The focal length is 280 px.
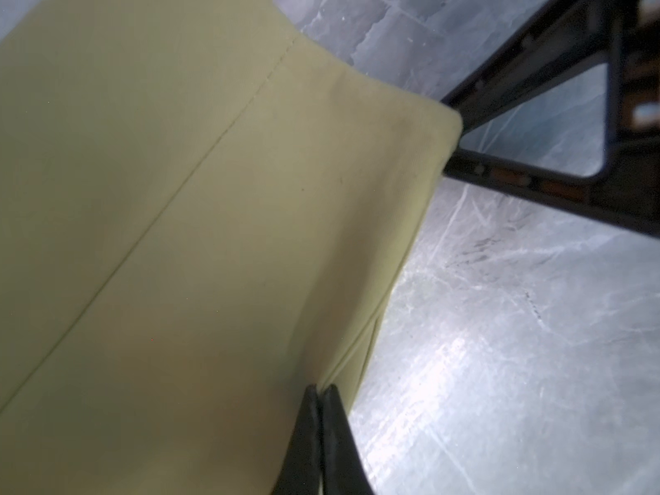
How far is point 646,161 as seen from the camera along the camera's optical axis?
0.205 ft

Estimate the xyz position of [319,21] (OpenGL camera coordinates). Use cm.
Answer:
(-0.5, 9.9, -12.8)

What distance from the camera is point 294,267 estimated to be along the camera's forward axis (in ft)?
0.37

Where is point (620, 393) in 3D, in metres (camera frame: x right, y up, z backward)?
(0.134, -0.063, -0.133)

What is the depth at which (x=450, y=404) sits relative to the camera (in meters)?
0.13

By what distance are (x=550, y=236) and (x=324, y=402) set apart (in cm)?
12.7

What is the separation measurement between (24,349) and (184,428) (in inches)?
2.65

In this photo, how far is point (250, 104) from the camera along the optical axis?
115 mm

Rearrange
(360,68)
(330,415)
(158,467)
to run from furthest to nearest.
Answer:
(360,68)
(158,467)
(330,415)

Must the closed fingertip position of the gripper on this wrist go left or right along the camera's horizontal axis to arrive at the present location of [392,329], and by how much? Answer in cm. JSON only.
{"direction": "right", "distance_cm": 3.1}

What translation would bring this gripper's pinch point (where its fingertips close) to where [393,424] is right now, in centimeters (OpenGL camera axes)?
(3.1, -2.3, -2.8)

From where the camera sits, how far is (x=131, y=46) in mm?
111

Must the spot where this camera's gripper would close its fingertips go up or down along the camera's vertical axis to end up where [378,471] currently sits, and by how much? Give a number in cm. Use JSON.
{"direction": "down", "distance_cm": 4.1}

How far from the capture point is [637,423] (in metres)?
0.13

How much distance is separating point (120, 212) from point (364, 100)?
0.353 ft

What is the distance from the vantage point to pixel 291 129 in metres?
0.12

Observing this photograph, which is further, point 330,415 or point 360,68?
point 360,68

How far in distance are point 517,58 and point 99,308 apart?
16.4 cm

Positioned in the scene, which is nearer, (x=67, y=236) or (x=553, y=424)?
(x=67, y=236)

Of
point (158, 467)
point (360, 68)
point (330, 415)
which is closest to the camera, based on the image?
point (330, 415)

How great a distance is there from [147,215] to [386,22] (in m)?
0.14

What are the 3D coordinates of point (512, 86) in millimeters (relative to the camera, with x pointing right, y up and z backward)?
(59, 49, -90)

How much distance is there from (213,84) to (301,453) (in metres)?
0.13

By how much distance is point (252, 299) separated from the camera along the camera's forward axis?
110mm

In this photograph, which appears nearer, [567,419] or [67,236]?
[67,236]

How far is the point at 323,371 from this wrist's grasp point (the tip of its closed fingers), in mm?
13

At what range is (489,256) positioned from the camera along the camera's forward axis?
130 mm
